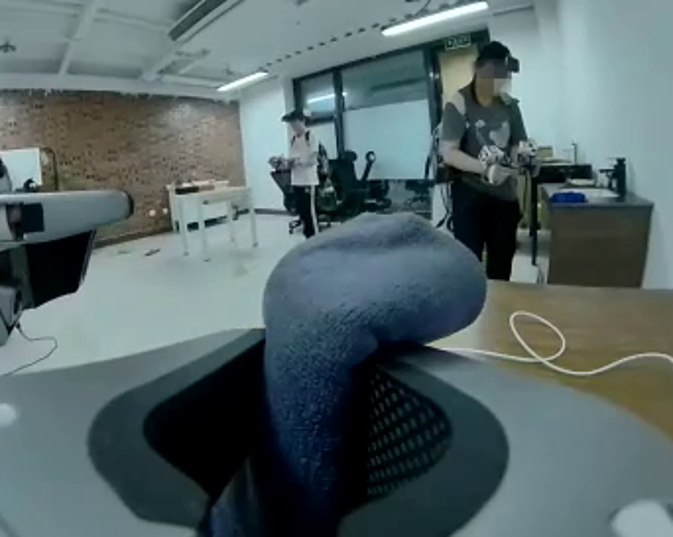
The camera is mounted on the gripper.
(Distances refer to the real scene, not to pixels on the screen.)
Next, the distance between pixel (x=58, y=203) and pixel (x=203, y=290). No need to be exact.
9 feet.
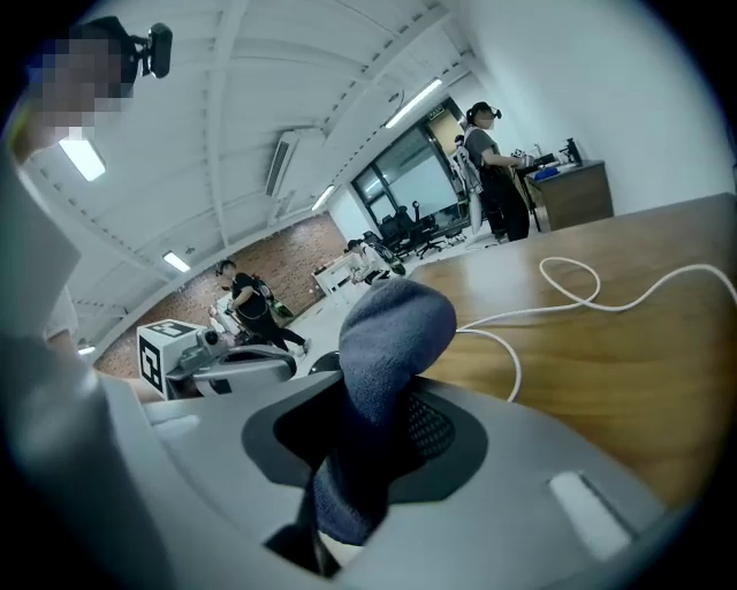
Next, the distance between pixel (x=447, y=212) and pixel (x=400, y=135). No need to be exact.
7 feet.
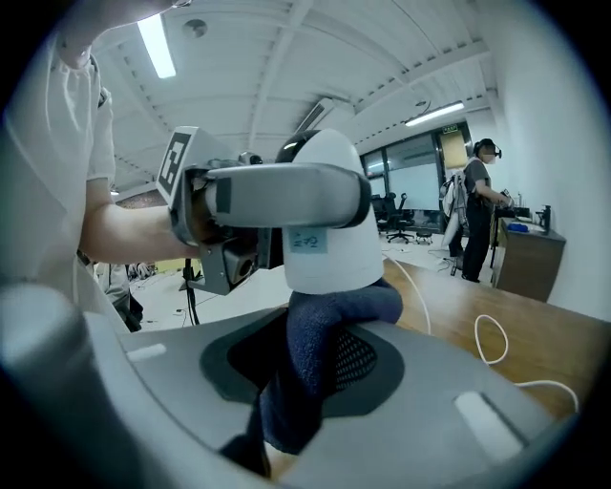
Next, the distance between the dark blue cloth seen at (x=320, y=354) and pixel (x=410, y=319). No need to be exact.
1 foot.
